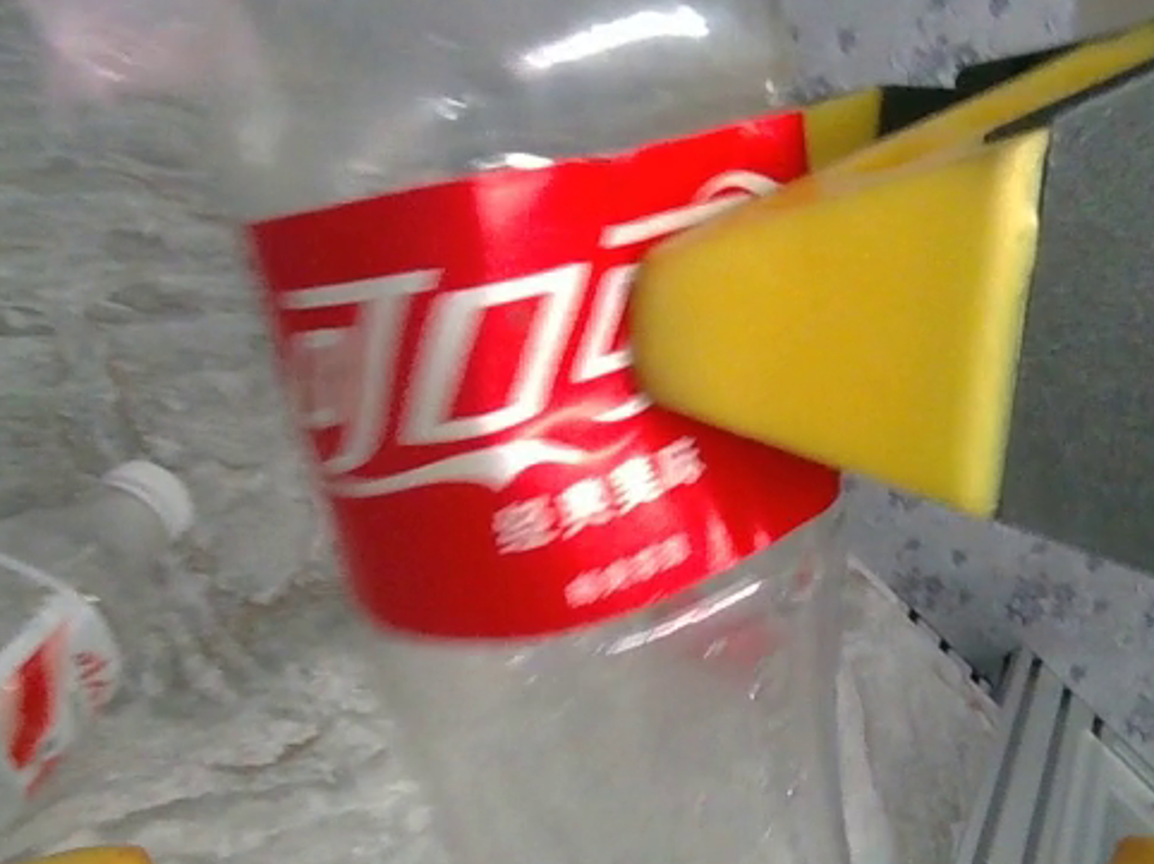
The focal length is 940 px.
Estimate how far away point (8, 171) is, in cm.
43.7
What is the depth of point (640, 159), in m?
0.09
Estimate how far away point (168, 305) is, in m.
0.44
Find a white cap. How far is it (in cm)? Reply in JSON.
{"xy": [152, 482], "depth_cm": 33.1}
